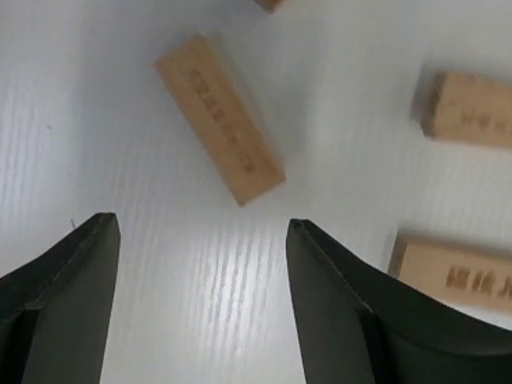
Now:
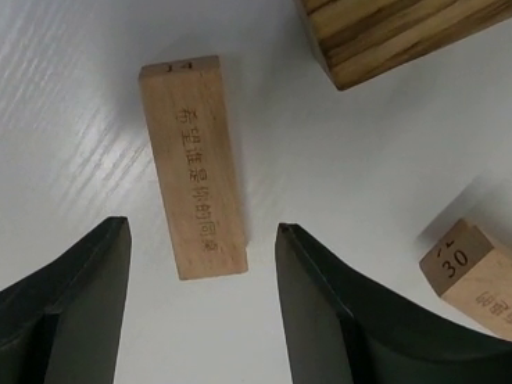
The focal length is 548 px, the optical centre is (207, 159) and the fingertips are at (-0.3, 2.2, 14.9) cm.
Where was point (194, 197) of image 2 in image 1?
[223, 133]
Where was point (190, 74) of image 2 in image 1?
[185, 47]
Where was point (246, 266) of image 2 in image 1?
[283, 175]
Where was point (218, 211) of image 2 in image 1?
[244, 138]
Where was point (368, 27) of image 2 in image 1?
out of view
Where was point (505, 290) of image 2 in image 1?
[480, 103]
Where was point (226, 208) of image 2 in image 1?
[249, 133]
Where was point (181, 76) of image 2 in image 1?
[179, 51]
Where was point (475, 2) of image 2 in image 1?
out of view
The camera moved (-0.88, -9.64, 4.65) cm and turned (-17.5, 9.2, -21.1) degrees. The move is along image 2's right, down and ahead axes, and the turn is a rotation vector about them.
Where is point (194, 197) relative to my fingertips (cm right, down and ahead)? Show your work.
Same point in image 1: (223, 133)
Lens distortion: small
Without the rotation = (223, 133) rotated by (17.5, -9.2, 21.1) degrees = (175, -48)
Disparity in y = -48 - 197 = -245 px
Pixels from centre = -48 - 159 = -207 px
Depth = (focal length × move down - pixels from centre × move ahead) / disparity = (548 × (-9.64) - (-207) × 4.65) / (-245) = (-5282.72 - (-962.55)) / (-245) = -4320.17 / (-245) = 17.6 cm
Right of the camera = (x - centre x) × depth / focal length = (194 - 207) × 17.6 / 548 = -0.4 cm
Down from the camera = (y - centre y) × depth / focal length = (197 - 159) × 17.6 / 548 = 1.2 cm
Offset = (right, down, depth) - fingertips = (-0.4, 1.2, 17.6) - (-0.3, 2.2, 14.9) = (-0.1, -1.0, 2.7) cm
Would closing now pinch that exact spot? no
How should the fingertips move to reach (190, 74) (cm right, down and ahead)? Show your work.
Same point in image 1: (185, 47)
Lens distortion: small
Without the rotation = (185, 47) rotated by (17.5, -9.2, 21.1) degrees = (170, -163)
Disparity in y = -163 - 74 = -237 px
Pixels from centre = -163 - 159 = -322 px
Depth = (focal length × move down - pixels from centre × move ahead) / disparity = (548 × (-9.64) - (-322) × 4.65) / (-237) = (-5282.72 - (-1497.3)) / (-237) = -3785.42 / (-237) = 16.0 cm
Right of the camera = (x - centre x) × depth / focal length = (190 - 207) × 16.0 / 548 = -0.5 cm
Down from the camera = (y - centre y) × depth / focal length = (74 - 159) × 16.0 / 548 = -2.5 cm
Offset = (right, down, depth) - fingertips = (-0.5, -2.5, 16.0) - (-0.3, 2.2, 14.9) = (-0.2, -4.7, 1.1) cm
Would closing now pinch that exact spot? no
